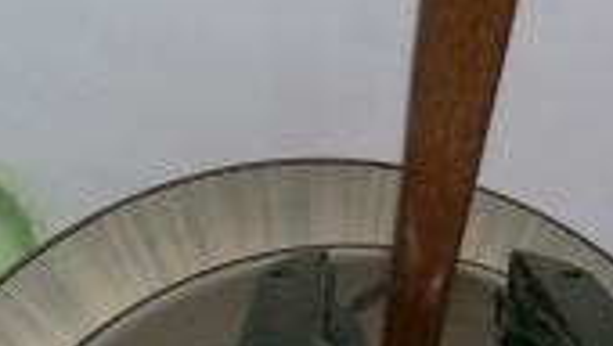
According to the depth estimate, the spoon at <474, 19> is 9.3 centimetres from the camera.
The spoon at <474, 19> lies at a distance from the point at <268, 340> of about 4.4 centimetres.
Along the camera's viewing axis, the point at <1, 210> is 19.5 centimetres out.
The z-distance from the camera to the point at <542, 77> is 23.3 centimetres.
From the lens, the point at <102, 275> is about 16.9 centimetres away.
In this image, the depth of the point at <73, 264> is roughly 16.6 centimetres.
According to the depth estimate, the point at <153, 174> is 21.0 centimetres from the camera.
